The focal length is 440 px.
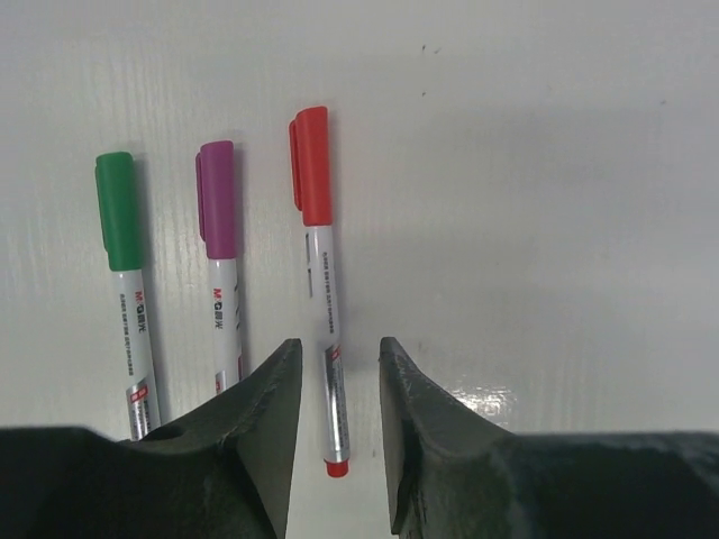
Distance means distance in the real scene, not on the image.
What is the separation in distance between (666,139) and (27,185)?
0.802 ft

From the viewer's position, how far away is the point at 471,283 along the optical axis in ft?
0.569

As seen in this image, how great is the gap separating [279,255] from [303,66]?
0.070m

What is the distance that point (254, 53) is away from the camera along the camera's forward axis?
15.8 cm

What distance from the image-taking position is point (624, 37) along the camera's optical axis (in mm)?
164

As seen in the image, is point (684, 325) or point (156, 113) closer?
point (156, 113)

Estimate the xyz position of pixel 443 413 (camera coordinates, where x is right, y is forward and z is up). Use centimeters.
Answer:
(1.5, 8.6, -2.8)

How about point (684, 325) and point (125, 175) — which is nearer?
point (125, 175)

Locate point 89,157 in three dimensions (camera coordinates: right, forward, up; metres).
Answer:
(-0.102, 0.159, 0.043)

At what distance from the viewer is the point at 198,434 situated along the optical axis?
0.070 metres

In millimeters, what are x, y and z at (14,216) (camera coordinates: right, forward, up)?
(-130, 160, 21)

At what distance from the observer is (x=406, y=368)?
11.3 centimetres

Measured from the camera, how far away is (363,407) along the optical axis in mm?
178

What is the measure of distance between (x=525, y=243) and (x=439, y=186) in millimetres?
41

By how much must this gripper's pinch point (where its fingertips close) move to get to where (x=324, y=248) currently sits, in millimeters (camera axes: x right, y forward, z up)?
(-7, 16, 34)

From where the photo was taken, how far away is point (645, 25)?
0.539ft

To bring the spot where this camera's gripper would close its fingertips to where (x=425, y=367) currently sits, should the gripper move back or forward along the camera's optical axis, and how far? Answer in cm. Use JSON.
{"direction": "forward", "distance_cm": 2.9}

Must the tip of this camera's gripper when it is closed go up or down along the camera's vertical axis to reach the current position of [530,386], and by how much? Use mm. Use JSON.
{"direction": "down", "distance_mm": 22}

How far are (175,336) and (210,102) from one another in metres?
0.089

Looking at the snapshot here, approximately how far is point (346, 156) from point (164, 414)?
125 mm

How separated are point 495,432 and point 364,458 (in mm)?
117

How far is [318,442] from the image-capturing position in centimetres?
17.9

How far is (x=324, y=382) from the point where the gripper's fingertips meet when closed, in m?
0.032

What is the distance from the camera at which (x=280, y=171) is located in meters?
0.164

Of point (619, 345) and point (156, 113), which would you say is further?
point (619, 345)
